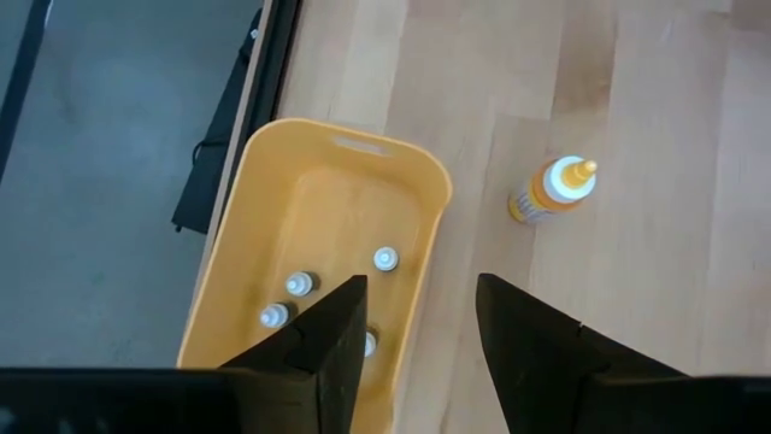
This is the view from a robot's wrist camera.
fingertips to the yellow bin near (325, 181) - 241 millimeters
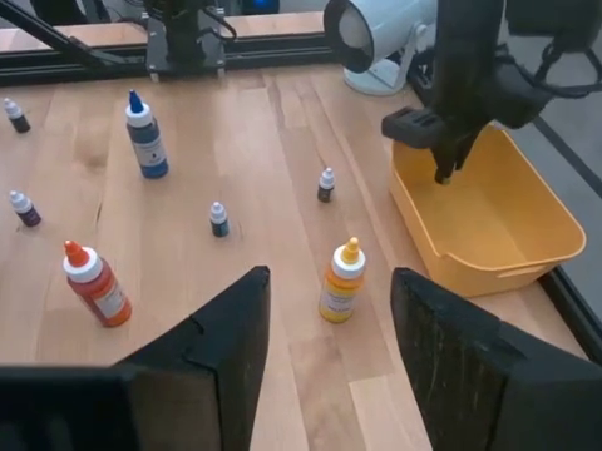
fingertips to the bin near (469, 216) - 444 millimeters
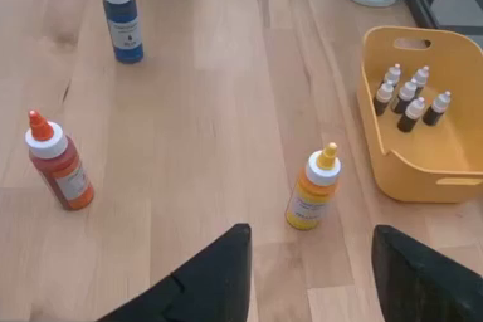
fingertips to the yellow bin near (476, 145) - 422 millimeters
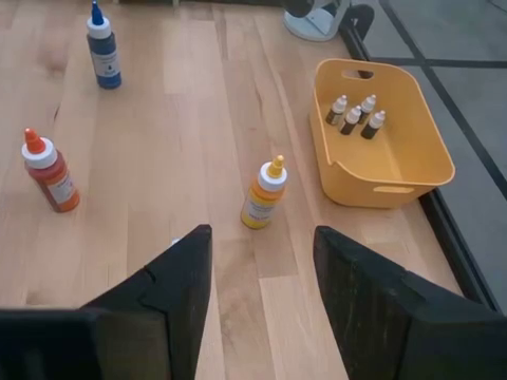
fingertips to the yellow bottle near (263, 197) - 242 millimeters
